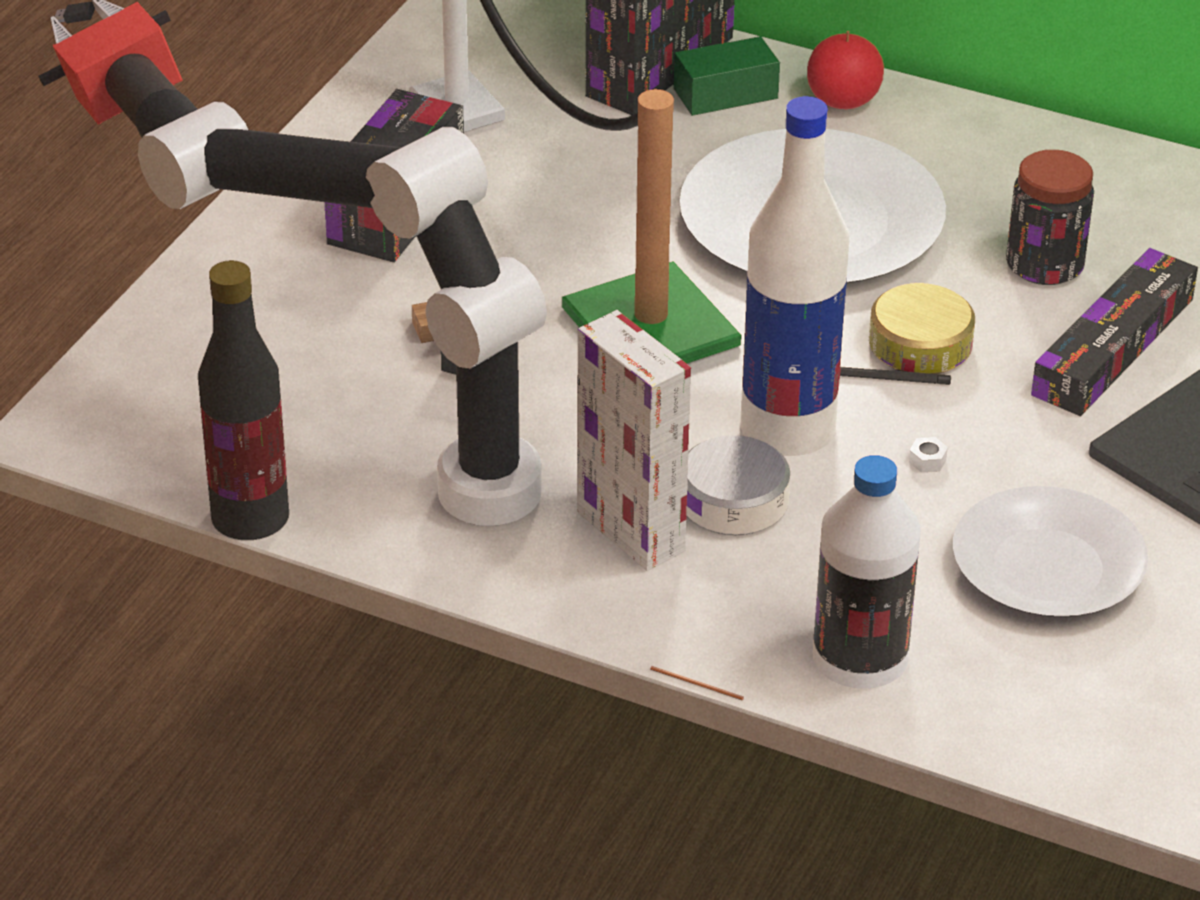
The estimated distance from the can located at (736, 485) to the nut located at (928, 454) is 0.2 m.
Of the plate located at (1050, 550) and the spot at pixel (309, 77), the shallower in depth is the plate located at (1050, 550).
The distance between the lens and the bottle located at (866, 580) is 2.2 m.
